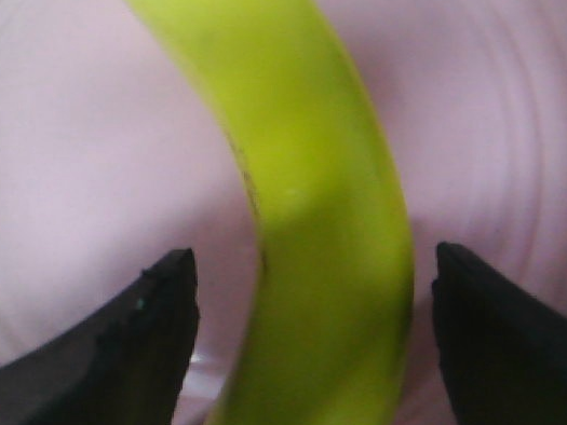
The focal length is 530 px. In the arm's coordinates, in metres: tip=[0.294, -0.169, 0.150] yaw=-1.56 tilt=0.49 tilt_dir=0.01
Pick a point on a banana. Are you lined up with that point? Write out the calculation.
Banana: pixel (318, 373)
Spot straight below the gripper: (311, 309)
Offset right in the picture ≈ 0.002 m
Offset up in the picture ≈ -0.011 m
Picture right, in the arm's axes = (cos(yaw), sin(yaw)) = (cos(-1.56), sin(-1.56)) = (0.011, -1.000)
Picture up, in the arm's axes = (-sin(yaw), cos(yaw)) = (1.000, 0.011)
Move = offset right × picture right + offset up × picture up = 0.002 × (0.011, -1.000) + (-0.011) × (1.000, 0.011) = (-0.011, -0.002) m
New position = tip + move = (0.294, -0.169) + (-0.011, -0.002) = (0.283, -0.171) m
Distance to move = √((-0.011)² + (-0.002)²) = 0.011 m
Lined up (within 0.02 m)? 0.011 < 0.02, so yes
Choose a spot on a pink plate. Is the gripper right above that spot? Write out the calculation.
Pink plate: pixel (471, 26)
Spot straight below the gripper: (311, 309)
Offset right in the picture ≈ 0.044 m
Offset up in the picture ≈ 0.076 m
Picture right, in the arm's axes = (cos(yaw), sin(yaw)) = (cos(-1.56), sin(-1.56)) = (0.011, -1.000)
Picture up, in the arm's axes = (-sin(yaw), cos(yaw)) = (1.000, 0.011)
Move = offset right × picture right + offset up × picture up = 0.044 × (0.011, -1.000) + 0.076 × (1.000, 0.011) = (0.076, -0.043) m
New position = tip + move = (0.294, -0.169) + (0.076, -0.043) = (0.370, -0.212) m
Distance to move = √(0.076² + (-0.043)²) = 0.087 m
Lined up (within 0.02 m)? 0.087 ≥ 0.02, so no
